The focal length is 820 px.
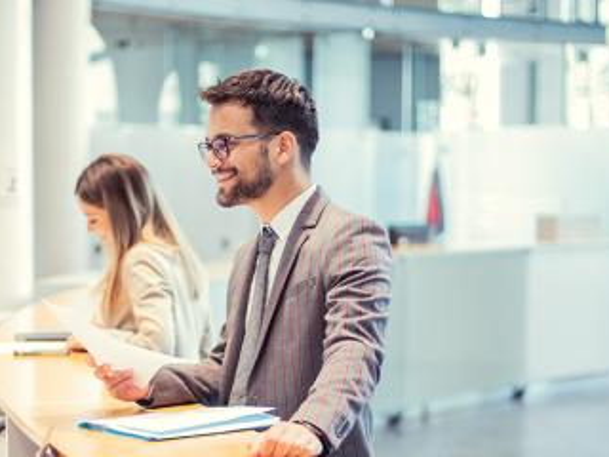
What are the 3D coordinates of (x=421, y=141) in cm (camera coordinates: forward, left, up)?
(968, -135, 100)

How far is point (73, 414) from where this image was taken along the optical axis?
1787 mm

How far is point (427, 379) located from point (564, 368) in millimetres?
1317

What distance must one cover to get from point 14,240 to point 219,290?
1105mm

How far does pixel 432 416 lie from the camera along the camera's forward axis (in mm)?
5485

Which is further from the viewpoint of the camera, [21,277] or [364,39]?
[364,39]

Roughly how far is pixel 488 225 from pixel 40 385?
7482 mm

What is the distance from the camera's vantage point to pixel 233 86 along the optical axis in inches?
65.6

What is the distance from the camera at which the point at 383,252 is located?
1620 mm

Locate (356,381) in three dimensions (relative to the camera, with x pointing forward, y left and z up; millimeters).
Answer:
(1459, -91, -269)

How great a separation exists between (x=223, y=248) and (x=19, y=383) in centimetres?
582

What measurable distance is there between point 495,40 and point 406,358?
4.79 m

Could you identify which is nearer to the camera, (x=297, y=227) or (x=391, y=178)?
(x=297, y=227)

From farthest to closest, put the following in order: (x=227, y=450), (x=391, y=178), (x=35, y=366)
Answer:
(x=391, y=178) → (x=35, y=366) → (x=227, y=450)

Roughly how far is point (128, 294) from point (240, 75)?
128cm

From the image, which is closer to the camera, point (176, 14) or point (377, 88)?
point (176, 14)

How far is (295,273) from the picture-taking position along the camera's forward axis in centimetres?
163

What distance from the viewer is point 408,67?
10.3 meters

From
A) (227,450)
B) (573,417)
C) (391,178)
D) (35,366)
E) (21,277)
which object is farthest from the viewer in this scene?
(391,178)

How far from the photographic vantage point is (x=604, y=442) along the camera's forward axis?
4973 mm

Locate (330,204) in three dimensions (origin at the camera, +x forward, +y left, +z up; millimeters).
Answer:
(1746, -53, 50)

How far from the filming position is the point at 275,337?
64.4 inches

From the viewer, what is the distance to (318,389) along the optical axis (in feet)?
4.74
